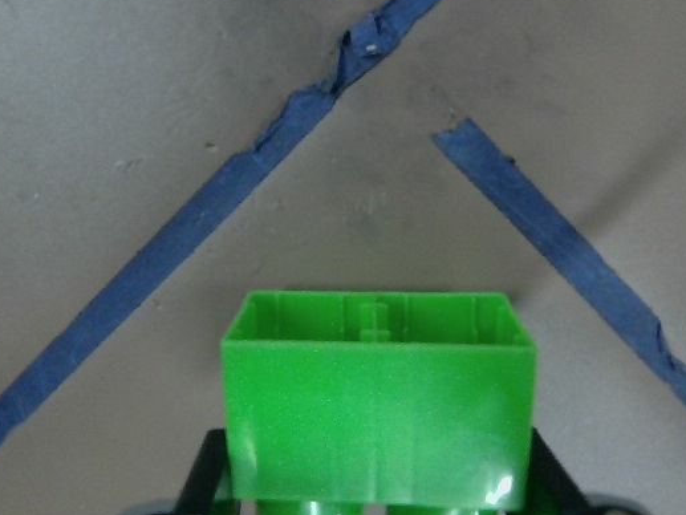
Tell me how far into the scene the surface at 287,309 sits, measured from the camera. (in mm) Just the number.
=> 149
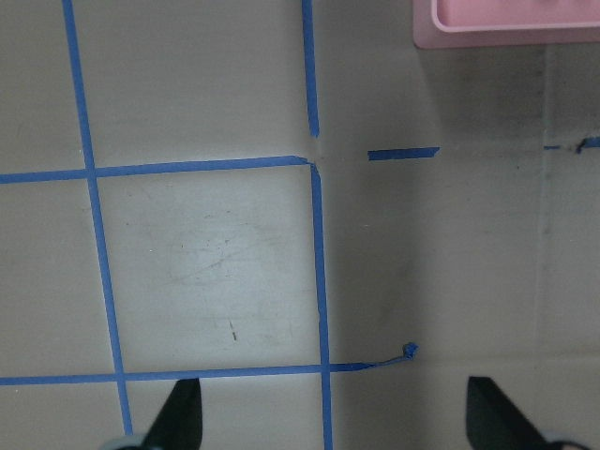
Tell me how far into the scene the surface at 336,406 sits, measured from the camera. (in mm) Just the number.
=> 511
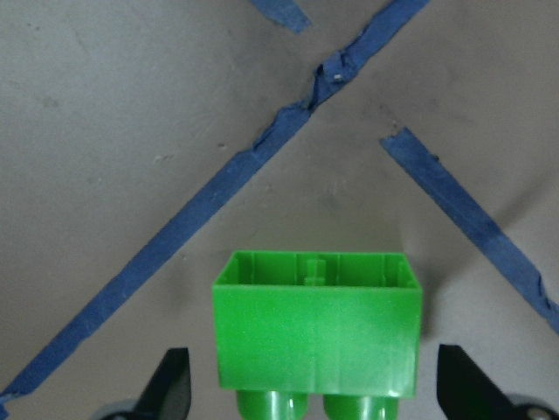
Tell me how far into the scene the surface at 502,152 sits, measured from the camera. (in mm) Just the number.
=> 136
